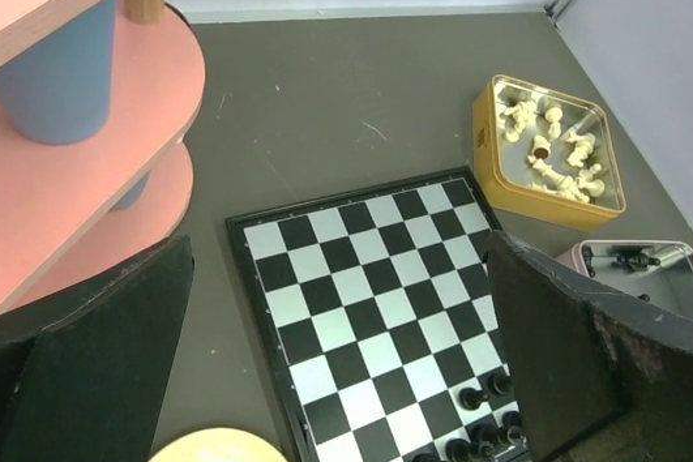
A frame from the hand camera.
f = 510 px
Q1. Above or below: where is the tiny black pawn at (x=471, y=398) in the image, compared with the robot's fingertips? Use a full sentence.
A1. The tiny black pawn at (x=471, y=398) appears below the robot's fingertips in the image.

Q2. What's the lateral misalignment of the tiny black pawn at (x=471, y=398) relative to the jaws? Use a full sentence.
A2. To line the gripper up with the tiny black pawn at (x=471, y=398), it needs to move 13.2 cm to the right.

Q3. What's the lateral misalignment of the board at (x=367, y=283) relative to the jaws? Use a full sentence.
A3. To line the gripper up with the board, it needs to move 3.1 cm to the right.

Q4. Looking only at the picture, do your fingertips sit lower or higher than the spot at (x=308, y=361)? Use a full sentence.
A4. The fingertips are higher in the picture.

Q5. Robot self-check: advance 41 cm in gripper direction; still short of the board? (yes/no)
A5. No.

